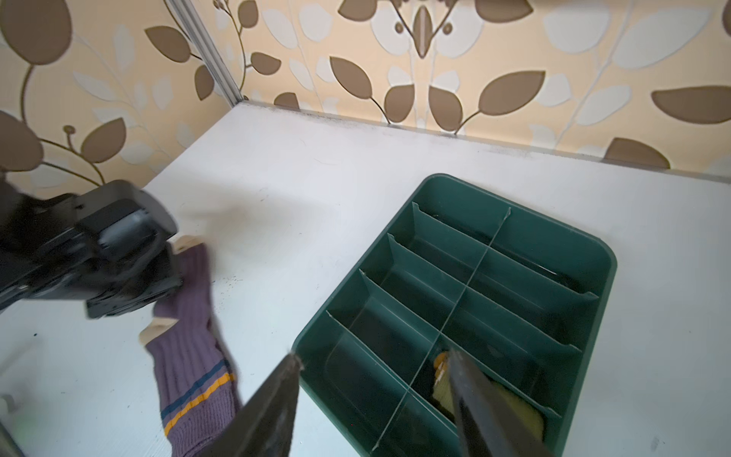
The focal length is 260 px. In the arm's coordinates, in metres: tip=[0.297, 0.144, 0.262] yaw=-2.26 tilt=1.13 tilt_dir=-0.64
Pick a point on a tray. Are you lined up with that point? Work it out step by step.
Tray: at (503, 292)
Going straight down, the gripper lands at: (397, 411)
Gap right in the image: about 0.154 m
Gap up in the image: about 0.126 m
Image right, in the arm's axes = (cos(yaw), sin(yaw)) = (cos(-2.26), sin(-2.26)) = (-0.636, -0.772)
Image up, in the arm's axes = (-sin(yaw), cos(yaw)) = (0.772, -0.636)
Move = gap right * image right + gap up * image up = 0.154 * (-0.636, -0.772) + 0.126 * (0.772, -0.636) = (-0.001, -0.199) m
Goal = tip + move = (0.297, 0.144) + (-0.001, -0.199) = (0.296, -0.055) m
Distance to move = sqrt((-0.001)^2 + (-0.199)^2) = 0.199 m
Lined up (within 0.02 m)? 0.199 >= 0.02, so no
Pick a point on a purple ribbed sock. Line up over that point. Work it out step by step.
Purple ribbed sock: at (194, 376)
Going straight down, the gripper lands at: (397, 411)
Gap right in the image: about -0.264 m
Gap up in the image: about 0.040 m
Image right, in the arm's axes = (cos(yaw), sin(yaw)) = (cos(-2.26), sin(-2.26)) = (-0.636, -0.772)
Image up, in the arm's axes = (-sin(yaw), cos(yaw)) = (0.772, -0.636)
Move = gap right * image right + gap up * image up = -0.264 * (-0.636, -0.772) + 0.040 * (0.772, -0.636) = (0.199, 0.178) m
Goal = tip + move = (0.297, 0.144) + (0.199, 0.178) = (0.496, 0.322) m
Distance to move = sqrt(0.199^2 + 0.178^2) = 0.267 m
Lined up already (within 0.02 m)? 0.267 >= 0.02, so no
